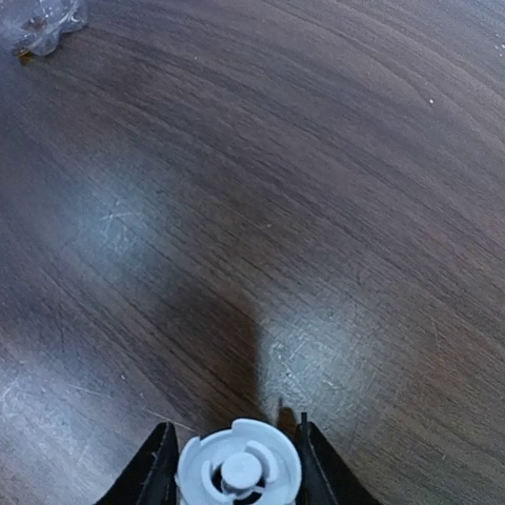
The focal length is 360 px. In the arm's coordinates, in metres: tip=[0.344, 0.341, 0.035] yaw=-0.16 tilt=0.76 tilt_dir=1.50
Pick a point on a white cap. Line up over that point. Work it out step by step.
White cap: pixel (240, 469)
Going straight down, the gripper lands at: (235, 441)
Error right in the picture ≈ 0.003 m
Error up in the picture ≈ -0.006 m
Picture right, in the arm's axes = (cos(yaw), sin(yaw)) = (cos(-0.16), sin(-0.16)) = (0.987, -0.159)
Picture up, in the arm's axes = (-sin(yaw), cos(yaw)) = (0.159, 0.987)
Move = error right × picture right + error up × picture up = 0.003 × (0.987, -0.159) + (-0.006) × (0.159, 0.987) = (0.002, -0.006) m
Goal = tip + move = (0.344, 0.341) + (0.002, -0.006) = (0.346, 0.335) m
Distance to move = √(0.002² + (-0.006)²) = 0.006 m
Lined up already (within 0.02 m)? 0.006 < 0.02, so yes
